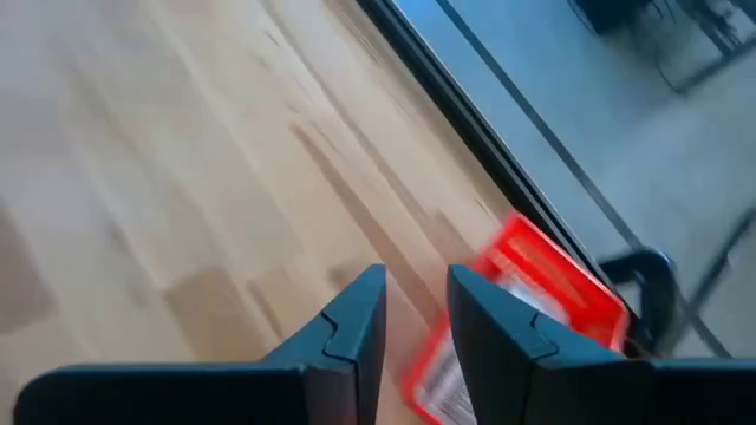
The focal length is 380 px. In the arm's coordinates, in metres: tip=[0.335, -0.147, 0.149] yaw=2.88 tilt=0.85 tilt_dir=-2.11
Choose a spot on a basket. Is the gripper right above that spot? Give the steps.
Basket: at (555, 283)
Going straight down, the gripper lands at: (325, 345)
Gap right in the image ≈ 0.167 m
Gap up in the image ≈ 0.048 m
Image right, in the arm's axes = (cos(yaw), sin(yaw)) = (cos(2.88), sin(2.88)) = (-0.966, 0.259)
Image up, in the arm's axes = (-sin(yaw), cos(yaw)) = (-0.259, -0.966)
Move = gap right × image right + gap up × image up = 0.167 × (-0.966, 0.259) + 0.048 × (-0.259, -0.966) = (-0.174, -0.003) m
Target = tip + move = (0.335, -0.147) + (-0.174, -0.003) = (0.161, -0.150) m
Distance to move = √((-0.174)² + (-0.003)²) = 0.174 m
Lined up (within 0.02 m)? 0.174 ≥ 0.02, so no
